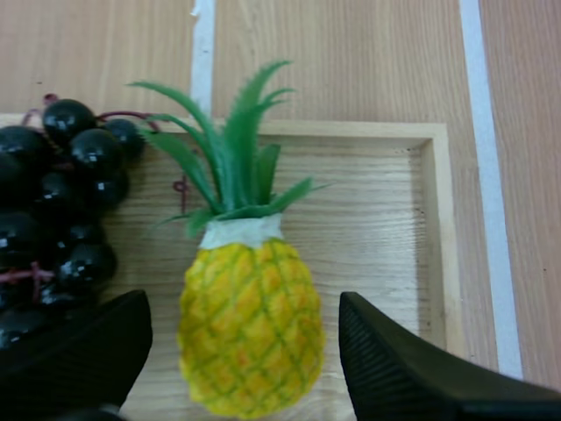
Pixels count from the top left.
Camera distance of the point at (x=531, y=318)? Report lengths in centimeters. Roughly 17.8 centimeters
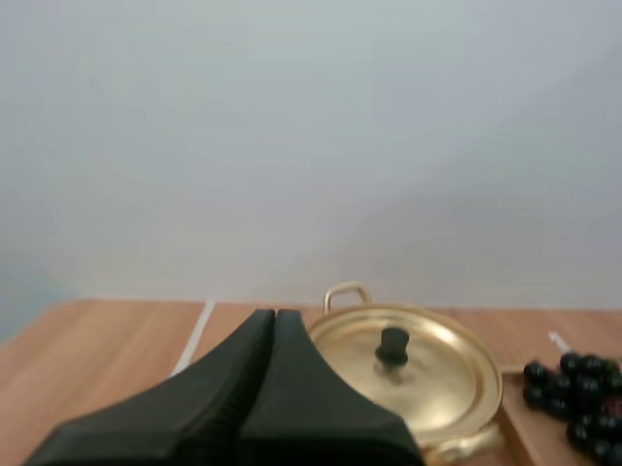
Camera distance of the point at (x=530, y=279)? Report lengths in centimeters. Roughly 51.4 centimeters
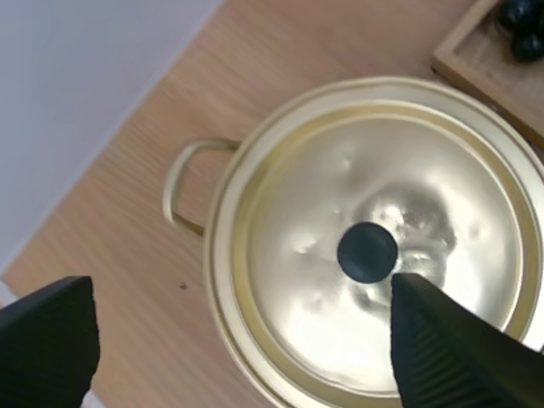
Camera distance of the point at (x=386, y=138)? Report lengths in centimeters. Roughly 20.6 centimeters
